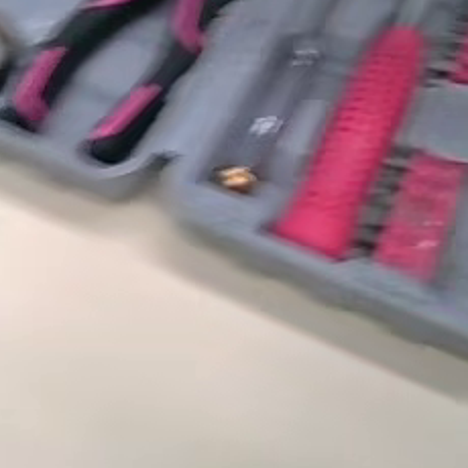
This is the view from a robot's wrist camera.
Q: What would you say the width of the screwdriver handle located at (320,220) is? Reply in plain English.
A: The estimated width of the screwdriver handle located at (320,220) is 2.0 cm.
